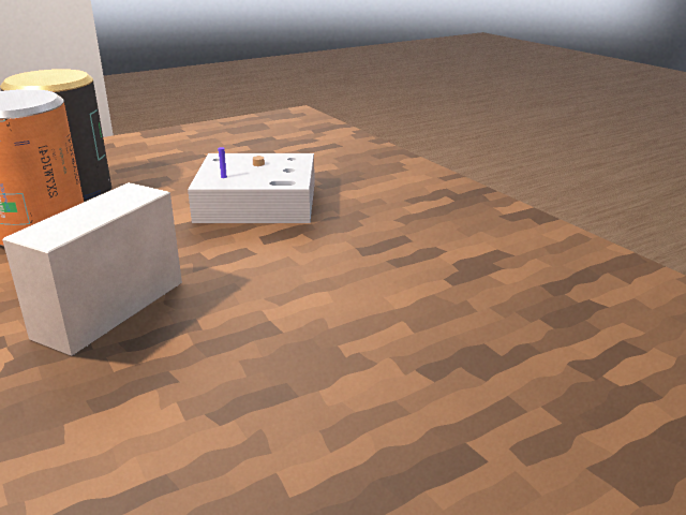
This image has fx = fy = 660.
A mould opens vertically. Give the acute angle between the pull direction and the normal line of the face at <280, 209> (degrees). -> 90
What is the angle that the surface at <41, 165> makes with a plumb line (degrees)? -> 0
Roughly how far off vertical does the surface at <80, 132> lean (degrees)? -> 0
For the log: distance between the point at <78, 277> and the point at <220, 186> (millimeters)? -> 191
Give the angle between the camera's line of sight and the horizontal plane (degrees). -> 27
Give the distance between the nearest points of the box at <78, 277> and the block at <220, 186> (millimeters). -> 88
